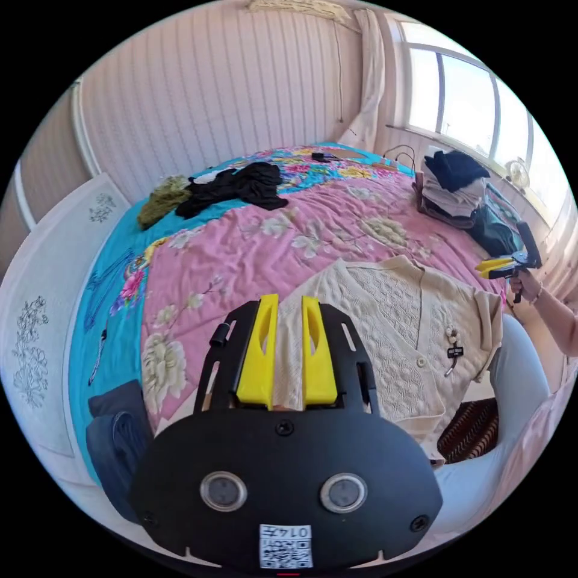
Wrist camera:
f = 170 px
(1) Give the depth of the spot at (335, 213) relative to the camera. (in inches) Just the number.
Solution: 20.6
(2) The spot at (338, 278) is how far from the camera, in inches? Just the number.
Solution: 14.5
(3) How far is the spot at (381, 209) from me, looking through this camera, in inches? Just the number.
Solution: 21.0
